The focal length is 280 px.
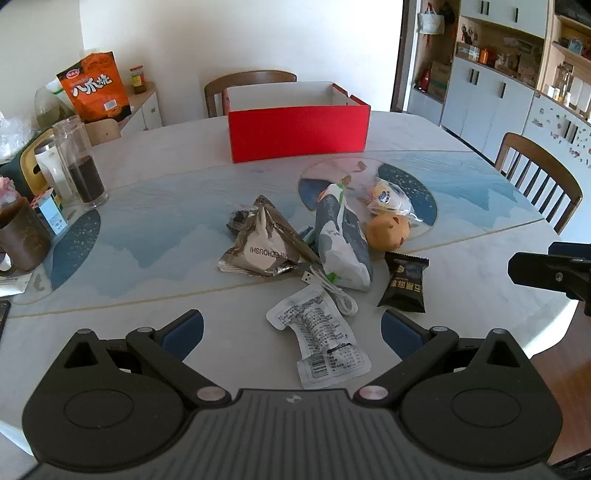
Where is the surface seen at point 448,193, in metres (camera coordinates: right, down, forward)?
(0.299, -0.101, 0.463)

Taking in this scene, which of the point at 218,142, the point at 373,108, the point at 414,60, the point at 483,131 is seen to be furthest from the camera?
the point at 414,60

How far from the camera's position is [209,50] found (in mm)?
1010

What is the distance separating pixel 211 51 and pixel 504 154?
4.541 ft

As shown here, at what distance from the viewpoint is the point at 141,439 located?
39 mm

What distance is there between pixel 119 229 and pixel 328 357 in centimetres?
36.1

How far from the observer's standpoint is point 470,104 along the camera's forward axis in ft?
6.266

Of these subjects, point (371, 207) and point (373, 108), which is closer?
point (371, 207)

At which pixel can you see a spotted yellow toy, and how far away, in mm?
[388,231], 311 mm

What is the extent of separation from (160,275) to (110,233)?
144 millimetres

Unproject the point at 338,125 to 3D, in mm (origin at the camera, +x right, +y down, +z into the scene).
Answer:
(89, -234, 496)

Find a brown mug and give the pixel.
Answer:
(22, 231)

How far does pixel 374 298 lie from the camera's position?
0.995ft

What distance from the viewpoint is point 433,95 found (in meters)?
2.355

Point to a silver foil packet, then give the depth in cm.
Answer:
(260, 245), 29.9 cm

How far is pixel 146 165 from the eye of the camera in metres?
0.518

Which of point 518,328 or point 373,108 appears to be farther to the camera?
point 373,108

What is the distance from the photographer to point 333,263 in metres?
0.261

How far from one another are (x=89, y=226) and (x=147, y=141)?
326mm

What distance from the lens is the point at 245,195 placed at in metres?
0.434

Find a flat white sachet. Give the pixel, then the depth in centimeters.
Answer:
(319, 338), 25.1 centimeters

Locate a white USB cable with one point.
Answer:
[334,290]

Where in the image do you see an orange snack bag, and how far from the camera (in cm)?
(96, 86), 54.9 cm
